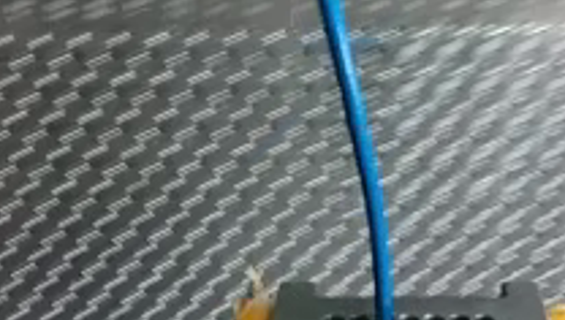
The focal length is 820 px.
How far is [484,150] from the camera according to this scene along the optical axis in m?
0.441

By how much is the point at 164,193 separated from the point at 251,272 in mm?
67

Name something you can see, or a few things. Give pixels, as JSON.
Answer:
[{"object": "blue cable", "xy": [349, 96]}]

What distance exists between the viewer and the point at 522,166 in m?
0.441

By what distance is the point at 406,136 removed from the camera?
0.443 meters

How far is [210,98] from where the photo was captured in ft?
1.467

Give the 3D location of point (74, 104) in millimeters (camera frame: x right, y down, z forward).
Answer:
(-108, -29, 457)

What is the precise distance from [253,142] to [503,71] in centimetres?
14.0

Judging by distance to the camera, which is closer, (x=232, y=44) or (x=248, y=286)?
(x=232, y=44)

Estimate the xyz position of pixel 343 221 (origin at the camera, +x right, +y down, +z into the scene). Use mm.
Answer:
(34, 35, 464)

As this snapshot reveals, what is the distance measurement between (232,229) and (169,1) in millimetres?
129

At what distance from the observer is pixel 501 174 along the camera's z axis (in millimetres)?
445

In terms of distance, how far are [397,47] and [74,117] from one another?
176mm

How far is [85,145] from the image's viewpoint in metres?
0.465

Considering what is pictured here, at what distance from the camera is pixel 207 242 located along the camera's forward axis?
47.8cm

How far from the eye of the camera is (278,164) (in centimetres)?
45.7
